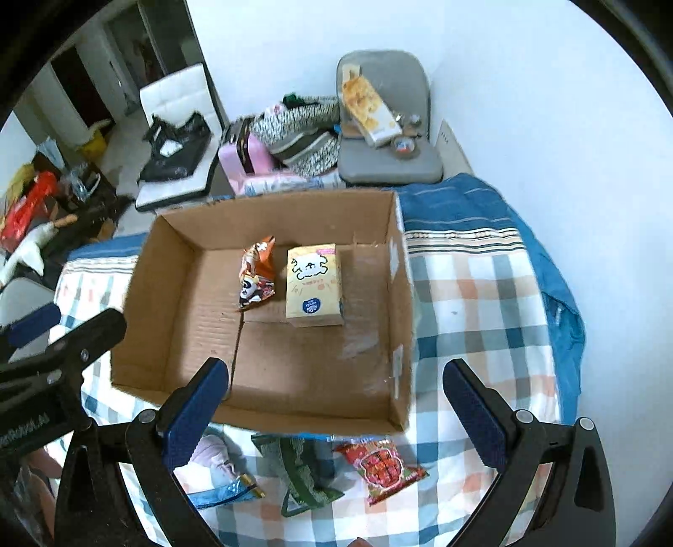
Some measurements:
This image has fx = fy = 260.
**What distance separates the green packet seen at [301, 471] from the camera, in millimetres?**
~223 millimetres

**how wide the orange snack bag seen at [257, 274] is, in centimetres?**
~4.8 centimetres

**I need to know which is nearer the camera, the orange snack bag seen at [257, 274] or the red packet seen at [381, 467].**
The red packet

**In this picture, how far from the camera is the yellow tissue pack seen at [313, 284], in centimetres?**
~29.2 centimetres

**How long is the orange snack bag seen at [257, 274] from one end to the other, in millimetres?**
~81 millimetres

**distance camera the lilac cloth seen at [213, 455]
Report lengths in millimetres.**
~249 millimetres

